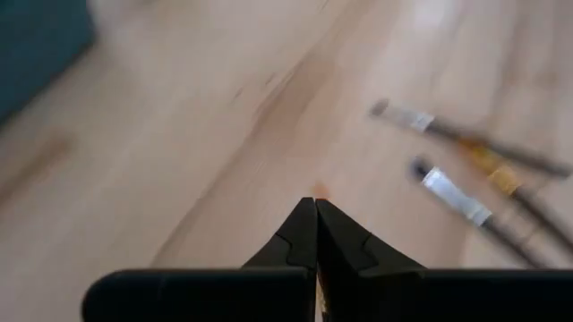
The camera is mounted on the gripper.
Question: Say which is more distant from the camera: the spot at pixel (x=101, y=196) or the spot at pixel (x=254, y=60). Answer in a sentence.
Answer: Between the spot at pixel (x=101, y=196) and the spot at pixel (x=254, y=60), the more distant from the lens is the spot at pixel (x=254, y=60).

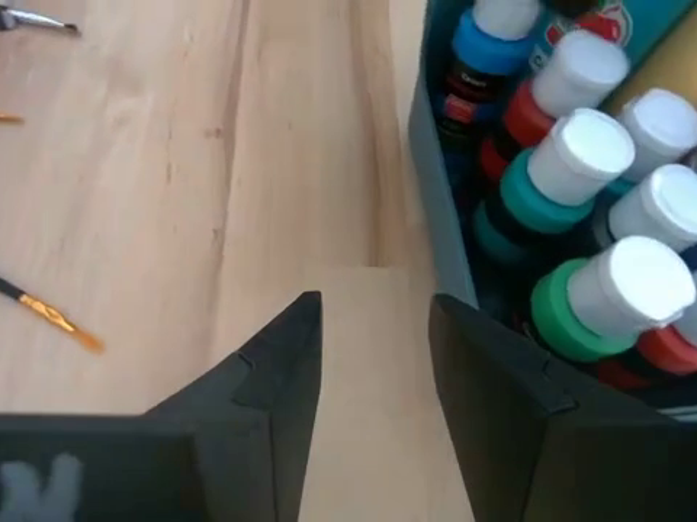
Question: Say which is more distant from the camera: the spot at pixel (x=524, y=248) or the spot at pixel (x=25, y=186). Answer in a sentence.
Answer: Between the spot at pixel (x=524, y=248) and the spot at pixel (x=25, y=186), the more distant from the lens is the spot at pixel (x=25, y=186).

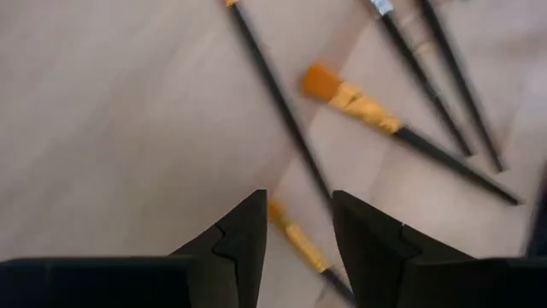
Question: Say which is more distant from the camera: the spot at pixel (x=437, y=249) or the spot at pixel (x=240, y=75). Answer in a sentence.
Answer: Between the spot at pixel (x=437, y=249) and the spot at pixel (x=240, y=75), the more distant from the lens is the spot at pixel (x=240, y=75).

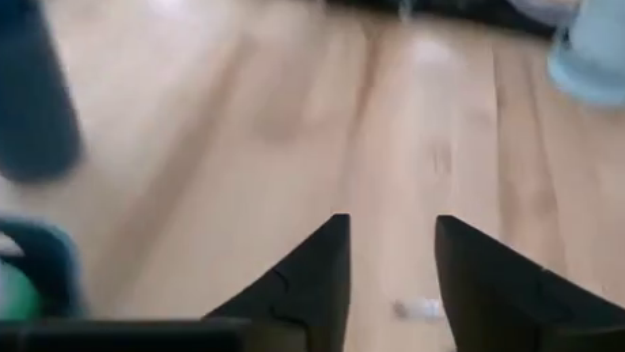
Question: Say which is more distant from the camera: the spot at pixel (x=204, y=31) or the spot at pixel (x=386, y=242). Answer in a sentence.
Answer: Between the spot at pixel (x=204, y=31) and the spot at pixel (x=386, y=242), the more distant from the lens is the spot at pixel (x=204, y=31).

